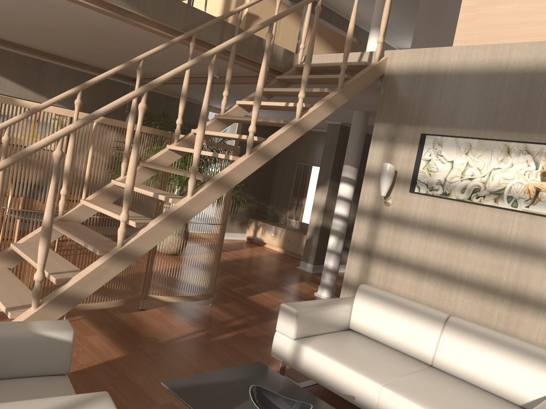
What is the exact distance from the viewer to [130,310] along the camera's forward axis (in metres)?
4.27

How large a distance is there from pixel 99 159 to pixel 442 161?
5.30 meters

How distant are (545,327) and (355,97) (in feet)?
9.40

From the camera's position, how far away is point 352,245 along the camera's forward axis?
4.26 meters

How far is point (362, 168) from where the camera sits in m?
7.91

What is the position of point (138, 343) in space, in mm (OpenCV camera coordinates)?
(-1023, 1056, 3594)

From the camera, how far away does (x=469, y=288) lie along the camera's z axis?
3.50 metres

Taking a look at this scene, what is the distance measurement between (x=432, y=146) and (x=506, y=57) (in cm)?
81

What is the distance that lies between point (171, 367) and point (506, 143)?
285cm

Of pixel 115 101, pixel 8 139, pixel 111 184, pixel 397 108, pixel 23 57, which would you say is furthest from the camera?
pixel 23 57

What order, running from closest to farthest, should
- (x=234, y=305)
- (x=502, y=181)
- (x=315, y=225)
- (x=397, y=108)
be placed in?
1. (x=502, y=181)
2. (x=397, y=108)
3. (x=234, y=305)
4. (x=315, y=225)

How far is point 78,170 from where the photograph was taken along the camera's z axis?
7013 mm

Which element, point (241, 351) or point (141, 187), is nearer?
point (141, 187)

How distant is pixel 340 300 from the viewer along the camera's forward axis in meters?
3.67

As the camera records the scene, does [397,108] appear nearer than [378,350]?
No

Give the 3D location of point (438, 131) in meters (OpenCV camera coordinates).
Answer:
(1.32, -0.58, 3.77)

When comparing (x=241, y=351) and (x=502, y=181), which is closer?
(x=502, y=181)

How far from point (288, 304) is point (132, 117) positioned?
1.84m

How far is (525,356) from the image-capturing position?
9.14 ft

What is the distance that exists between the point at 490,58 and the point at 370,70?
36.7 inches

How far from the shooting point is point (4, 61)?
6.11 meters

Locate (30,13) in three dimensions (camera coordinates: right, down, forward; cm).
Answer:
(-220, -174, 429)

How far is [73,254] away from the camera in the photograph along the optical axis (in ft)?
12.0
